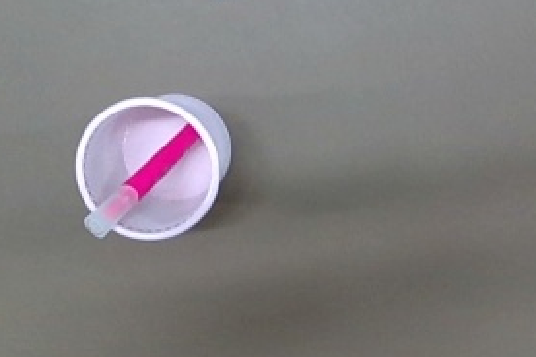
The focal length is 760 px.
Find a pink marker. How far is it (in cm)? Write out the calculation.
Pixel: (154, 169)
Endpoints: (90, 232), (195, 128)
Apparent span = √((195 - 90)² + (232 - 128)²) = 148 px
Real span ≈ 10.0 cm
Distance = focal length · real span / apparent span = 760 · 10.0 / 148 = 51.4 cm
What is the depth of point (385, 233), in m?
0.57
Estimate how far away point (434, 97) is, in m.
0.56
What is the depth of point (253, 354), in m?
0.59
